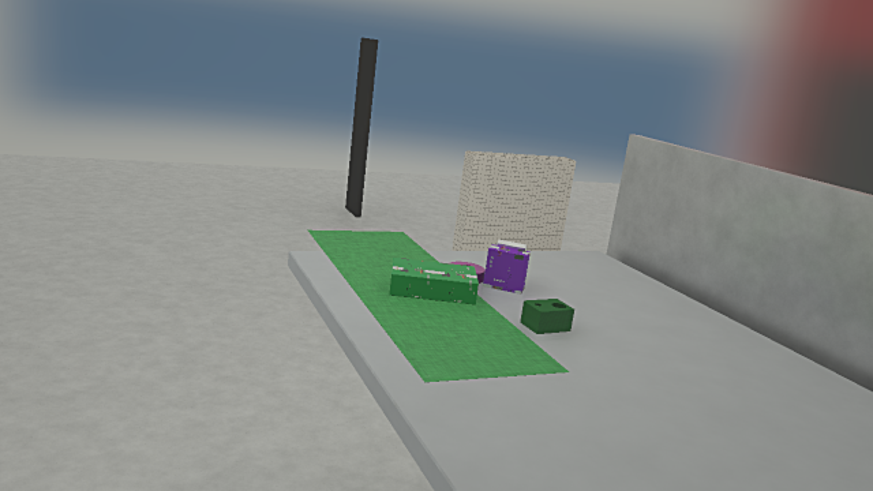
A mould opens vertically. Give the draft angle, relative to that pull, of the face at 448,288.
1 deg.
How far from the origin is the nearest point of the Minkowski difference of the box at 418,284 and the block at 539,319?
3.3 inches.
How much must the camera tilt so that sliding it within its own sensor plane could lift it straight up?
16 deg.
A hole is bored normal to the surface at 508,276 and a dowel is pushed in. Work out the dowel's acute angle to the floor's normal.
90 deg.
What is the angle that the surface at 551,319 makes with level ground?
90 deg.
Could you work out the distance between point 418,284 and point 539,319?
7.8 inches.
